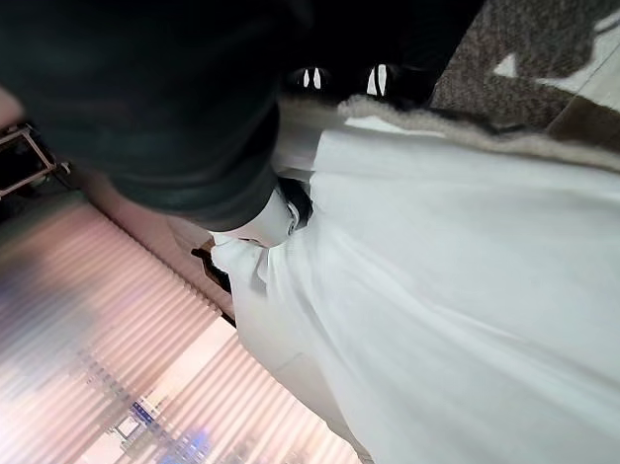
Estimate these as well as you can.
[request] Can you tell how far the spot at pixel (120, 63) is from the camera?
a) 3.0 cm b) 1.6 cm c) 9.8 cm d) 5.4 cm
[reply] c)
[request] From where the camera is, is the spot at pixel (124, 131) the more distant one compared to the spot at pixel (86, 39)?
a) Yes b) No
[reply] a)
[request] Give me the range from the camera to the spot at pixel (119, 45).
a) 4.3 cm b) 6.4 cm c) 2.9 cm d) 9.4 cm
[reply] d)
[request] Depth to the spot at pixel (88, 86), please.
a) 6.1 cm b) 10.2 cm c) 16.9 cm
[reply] b)
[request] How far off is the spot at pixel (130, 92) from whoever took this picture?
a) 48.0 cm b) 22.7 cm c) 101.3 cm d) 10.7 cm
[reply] d)
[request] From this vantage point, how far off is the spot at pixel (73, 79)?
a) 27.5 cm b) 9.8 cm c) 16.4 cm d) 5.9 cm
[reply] b)
